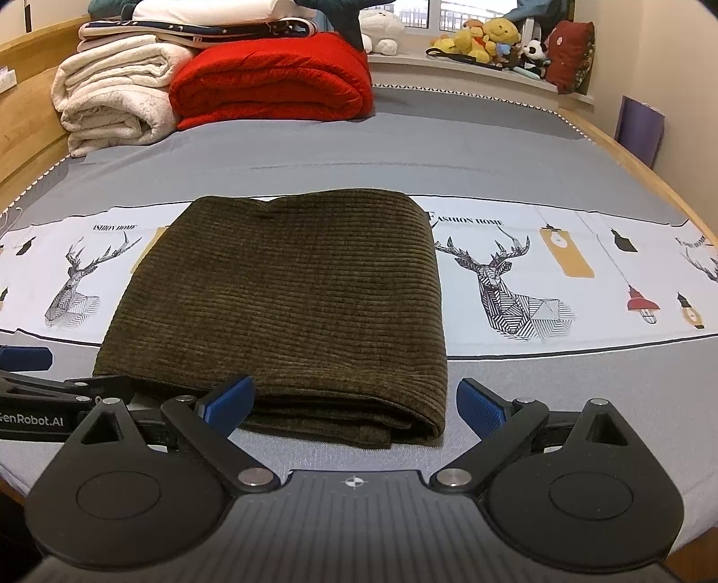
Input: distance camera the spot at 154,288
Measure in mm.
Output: 293mm
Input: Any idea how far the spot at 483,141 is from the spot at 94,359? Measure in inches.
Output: 35.5in
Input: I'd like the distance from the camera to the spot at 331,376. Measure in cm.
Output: 23.7cm
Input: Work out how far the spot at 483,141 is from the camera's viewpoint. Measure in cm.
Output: 73.6cm
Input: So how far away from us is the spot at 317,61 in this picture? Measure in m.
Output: 0.664m
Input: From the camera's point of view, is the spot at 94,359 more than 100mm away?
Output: yep
